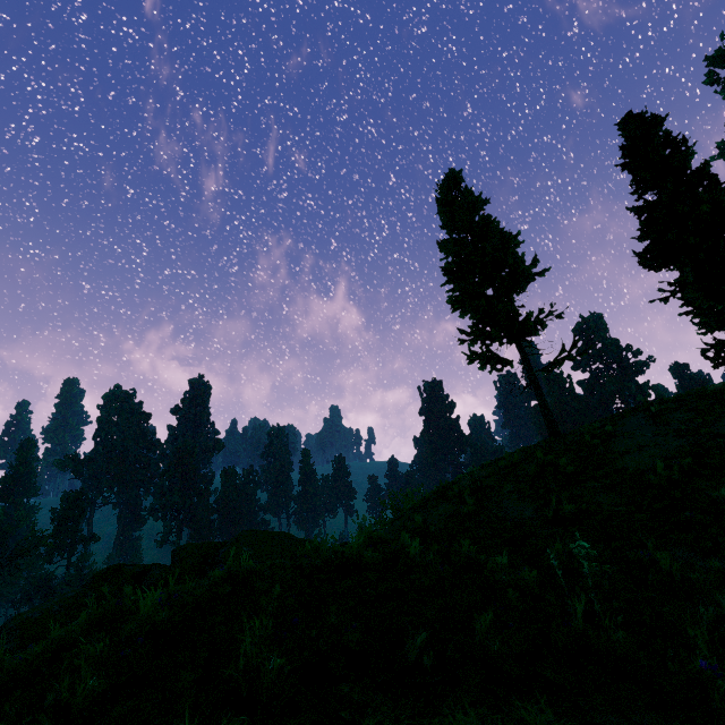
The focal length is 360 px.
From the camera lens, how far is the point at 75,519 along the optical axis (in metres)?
74.7

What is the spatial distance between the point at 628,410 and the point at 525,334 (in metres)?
4.85

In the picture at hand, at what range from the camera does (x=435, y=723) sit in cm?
197

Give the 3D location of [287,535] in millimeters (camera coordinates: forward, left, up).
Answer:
(12133, 2521, -5782)

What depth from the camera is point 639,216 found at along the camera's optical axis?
19.8m

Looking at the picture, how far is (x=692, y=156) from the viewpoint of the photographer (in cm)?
1734

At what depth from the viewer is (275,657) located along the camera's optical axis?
2.40 metres

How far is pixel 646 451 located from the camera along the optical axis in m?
9.87

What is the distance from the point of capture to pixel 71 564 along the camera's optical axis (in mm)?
68062

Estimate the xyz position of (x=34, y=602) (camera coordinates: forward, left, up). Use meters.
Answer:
(66.50, 60.16, -43.95)

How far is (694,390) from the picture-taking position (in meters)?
13.2

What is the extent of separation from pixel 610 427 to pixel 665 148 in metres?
17.5

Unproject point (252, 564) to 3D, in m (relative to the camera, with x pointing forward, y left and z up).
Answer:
(5.51, 1.68, -3.07)

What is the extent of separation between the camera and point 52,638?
4.20 m

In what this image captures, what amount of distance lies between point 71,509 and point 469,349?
301 feet
